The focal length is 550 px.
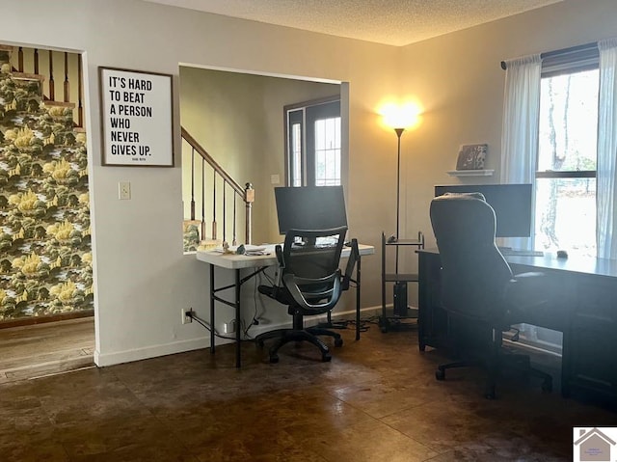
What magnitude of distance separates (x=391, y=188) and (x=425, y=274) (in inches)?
48.7

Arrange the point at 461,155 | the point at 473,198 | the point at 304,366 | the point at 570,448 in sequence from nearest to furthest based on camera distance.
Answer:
the point at 570,448 → the point at 473,198 → the point at 304,366 → the point at 461,155

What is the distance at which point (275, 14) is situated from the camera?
396 cm

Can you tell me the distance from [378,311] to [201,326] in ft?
5.67

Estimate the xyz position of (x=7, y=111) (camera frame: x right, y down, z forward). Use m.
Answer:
(-2.55, -1.01, 4.62)

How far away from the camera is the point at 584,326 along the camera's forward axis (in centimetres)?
304

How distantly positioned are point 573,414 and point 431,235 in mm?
2157

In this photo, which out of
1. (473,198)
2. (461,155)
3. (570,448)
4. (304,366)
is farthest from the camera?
(461,155)

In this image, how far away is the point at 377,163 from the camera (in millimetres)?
4918

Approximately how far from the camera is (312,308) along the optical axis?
3.71 m

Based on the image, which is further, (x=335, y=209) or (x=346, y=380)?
(x=335, y=209)

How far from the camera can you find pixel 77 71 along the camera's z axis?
5066 millimetres

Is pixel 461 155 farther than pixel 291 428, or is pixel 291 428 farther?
pixel 461 155

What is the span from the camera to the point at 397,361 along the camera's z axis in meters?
3.77

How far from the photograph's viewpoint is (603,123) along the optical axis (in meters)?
3.48

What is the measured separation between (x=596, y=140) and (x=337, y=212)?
1821 millimetres

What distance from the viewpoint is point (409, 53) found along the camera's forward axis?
4.91m

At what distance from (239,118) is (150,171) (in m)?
2.82

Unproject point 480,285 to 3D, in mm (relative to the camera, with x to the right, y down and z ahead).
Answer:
(987, 315, 3135)

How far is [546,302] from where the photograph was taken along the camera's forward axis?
320 centimetres

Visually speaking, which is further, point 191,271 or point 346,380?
point 191,271

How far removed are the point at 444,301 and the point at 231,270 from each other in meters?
1.64

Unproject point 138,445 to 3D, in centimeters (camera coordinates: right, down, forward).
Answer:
(-80, 101, 258)
